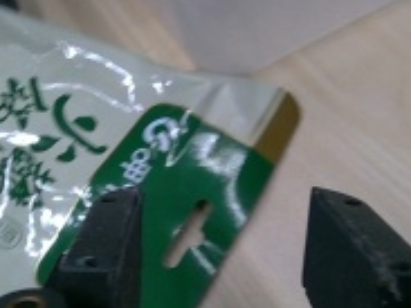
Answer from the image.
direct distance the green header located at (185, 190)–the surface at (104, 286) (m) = 0.093
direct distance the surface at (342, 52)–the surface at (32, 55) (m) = 0.118
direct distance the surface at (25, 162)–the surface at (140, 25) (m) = 0.082
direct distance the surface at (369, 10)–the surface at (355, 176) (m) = 0.076
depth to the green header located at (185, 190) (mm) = 160
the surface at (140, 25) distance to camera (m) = 0.213
